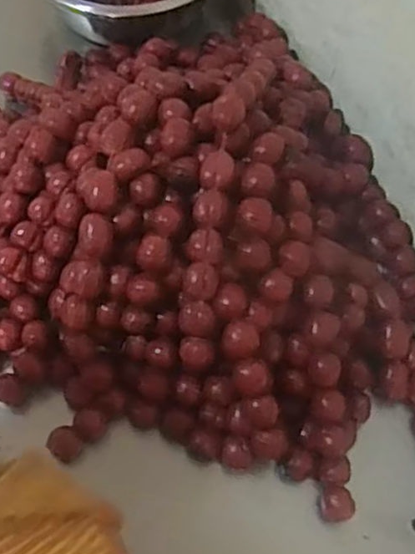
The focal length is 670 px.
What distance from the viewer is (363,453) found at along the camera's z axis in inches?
29.13

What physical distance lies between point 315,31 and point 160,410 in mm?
504

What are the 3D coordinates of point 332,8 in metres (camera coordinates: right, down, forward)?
(0.138, -0.304, 0.819)

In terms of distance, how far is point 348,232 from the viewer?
0.82m

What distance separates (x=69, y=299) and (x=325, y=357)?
265 millimetres

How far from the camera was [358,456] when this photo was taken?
741mm

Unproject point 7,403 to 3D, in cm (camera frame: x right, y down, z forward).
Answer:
(-22.6, 14.2, 71.8)

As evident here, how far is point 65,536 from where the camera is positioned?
1.289 ft

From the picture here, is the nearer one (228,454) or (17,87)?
(228,454)

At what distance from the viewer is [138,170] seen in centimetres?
68.8

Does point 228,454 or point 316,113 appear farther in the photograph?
point 316,113

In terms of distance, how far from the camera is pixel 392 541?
2.231 feet

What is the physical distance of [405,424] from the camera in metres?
0.76

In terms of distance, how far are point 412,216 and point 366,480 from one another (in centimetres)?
29.5

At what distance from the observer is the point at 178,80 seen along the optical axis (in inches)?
29.43

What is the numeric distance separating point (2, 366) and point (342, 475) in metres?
0.39

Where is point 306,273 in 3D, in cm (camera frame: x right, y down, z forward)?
(9.4, -0.1, 67.1)

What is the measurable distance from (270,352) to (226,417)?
0.266ft

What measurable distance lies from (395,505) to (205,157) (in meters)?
0.41

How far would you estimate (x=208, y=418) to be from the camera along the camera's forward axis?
0.70 m
